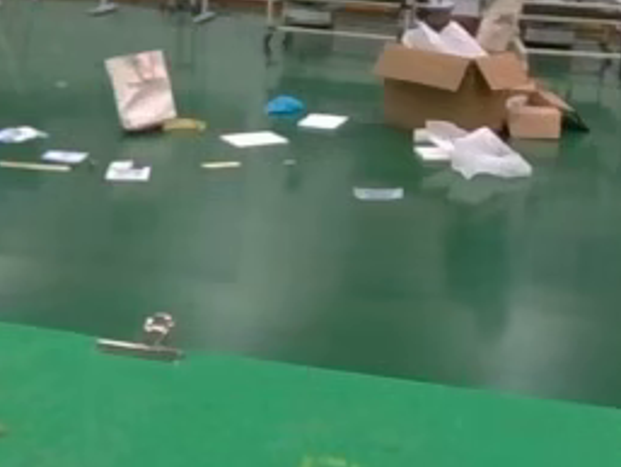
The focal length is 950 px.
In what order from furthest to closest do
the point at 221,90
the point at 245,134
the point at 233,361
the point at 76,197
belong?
the point at 221,90 > the point at 245,134 > the point at 76,197 > the point at 233,361

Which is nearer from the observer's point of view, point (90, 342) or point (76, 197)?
point (90, 342)

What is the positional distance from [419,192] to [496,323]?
1.01 metres

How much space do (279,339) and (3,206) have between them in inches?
49.20

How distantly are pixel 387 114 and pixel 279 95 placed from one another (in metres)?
0.64

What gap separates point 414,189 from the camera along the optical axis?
3.61 m

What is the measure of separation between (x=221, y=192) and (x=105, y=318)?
0.99 meters

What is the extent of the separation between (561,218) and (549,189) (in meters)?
0.29

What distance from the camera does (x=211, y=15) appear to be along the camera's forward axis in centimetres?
660.0

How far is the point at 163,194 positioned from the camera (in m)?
3.44

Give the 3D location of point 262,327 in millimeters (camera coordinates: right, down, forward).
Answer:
(-124, 245, 2581)

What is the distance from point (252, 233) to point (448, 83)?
145.5 cm

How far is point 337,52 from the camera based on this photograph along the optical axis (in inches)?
227.89

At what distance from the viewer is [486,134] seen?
393.6 cm

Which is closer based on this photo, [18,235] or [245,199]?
[18,235]

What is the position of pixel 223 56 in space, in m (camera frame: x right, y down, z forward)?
(-0.500, -1.028, 5.482)

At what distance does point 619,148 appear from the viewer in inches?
164.16

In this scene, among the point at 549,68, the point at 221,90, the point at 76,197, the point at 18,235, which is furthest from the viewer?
the point at 549,68

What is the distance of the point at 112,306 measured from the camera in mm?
2663

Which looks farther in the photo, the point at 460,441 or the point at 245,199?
the point at 245,199

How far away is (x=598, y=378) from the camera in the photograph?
2397mm

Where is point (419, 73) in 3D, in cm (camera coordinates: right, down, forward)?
(49.2, -72.2, 421.3)

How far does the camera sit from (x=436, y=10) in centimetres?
597.0
